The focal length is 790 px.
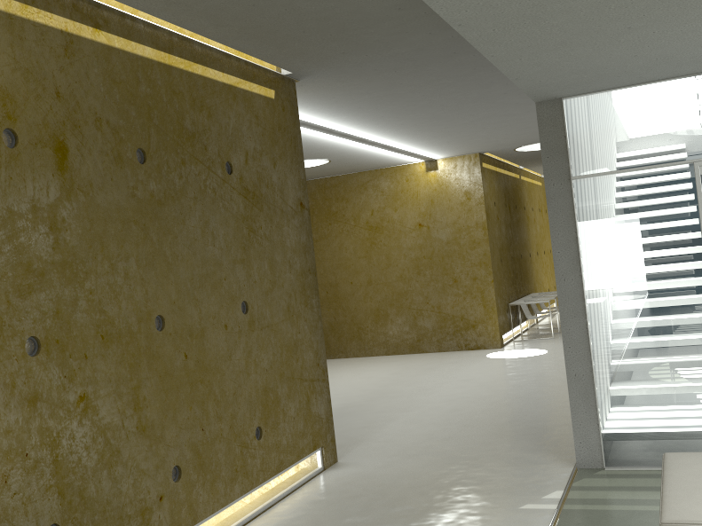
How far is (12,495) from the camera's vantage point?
11.7 ft

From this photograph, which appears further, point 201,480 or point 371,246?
point 371,246

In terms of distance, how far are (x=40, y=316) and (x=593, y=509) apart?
3.42 m

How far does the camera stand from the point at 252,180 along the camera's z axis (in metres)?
5.89

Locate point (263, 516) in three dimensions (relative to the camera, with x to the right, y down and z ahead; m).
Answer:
(-0.61, 1.76, 5.46)

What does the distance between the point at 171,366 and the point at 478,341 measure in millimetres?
9166

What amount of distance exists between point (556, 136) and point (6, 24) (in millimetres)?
3711

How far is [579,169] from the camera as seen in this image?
5.68 meters

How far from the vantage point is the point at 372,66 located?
6.58 meters

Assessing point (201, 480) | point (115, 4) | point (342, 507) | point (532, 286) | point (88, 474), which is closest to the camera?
point (88, 474)

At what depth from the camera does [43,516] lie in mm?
3702

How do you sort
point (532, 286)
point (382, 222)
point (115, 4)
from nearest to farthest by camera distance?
point (115, 4)
point (382, 222)
point (532, 286)

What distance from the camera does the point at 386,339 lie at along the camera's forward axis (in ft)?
45.6

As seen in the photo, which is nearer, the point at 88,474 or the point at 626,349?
the point at 88,474

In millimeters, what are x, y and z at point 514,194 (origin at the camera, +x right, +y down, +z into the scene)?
(3268, -1368, 15747)

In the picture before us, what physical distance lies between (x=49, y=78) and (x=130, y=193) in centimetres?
80

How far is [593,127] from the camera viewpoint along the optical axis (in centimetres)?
563

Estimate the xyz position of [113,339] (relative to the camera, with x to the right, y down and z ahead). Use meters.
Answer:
(-1.29, 0.41, 4.28)

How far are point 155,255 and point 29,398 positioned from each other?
1.27 m

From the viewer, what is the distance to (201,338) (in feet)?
16.6

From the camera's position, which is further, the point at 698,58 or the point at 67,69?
the point at 698,58

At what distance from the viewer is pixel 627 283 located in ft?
18.3

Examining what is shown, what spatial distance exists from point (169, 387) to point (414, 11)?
291 cm
